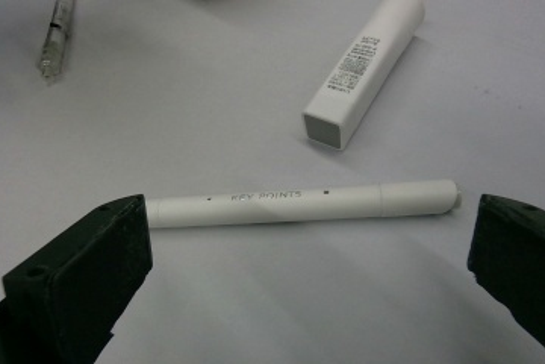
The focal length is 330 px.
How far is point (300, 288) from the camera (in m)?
0.12
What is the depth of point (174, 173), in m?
0.16
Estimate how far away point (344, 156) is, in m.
0.15
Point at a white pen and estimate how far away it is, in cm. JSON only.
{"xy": [298, 205], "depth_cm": 12.8}
